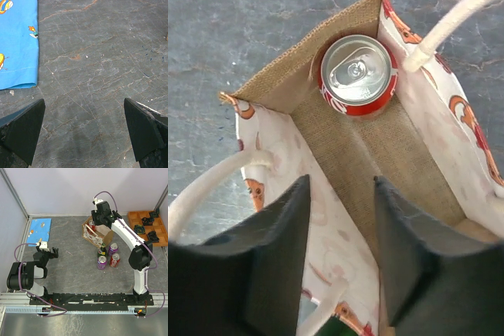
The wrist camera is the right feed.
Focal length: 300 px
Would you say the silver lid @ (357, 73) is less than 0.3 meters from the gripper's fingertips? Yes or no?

yes

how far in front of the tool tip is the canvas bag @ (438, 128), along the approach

~3.9 inches

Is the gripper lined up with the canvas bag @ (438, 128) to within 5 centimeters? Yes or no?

no

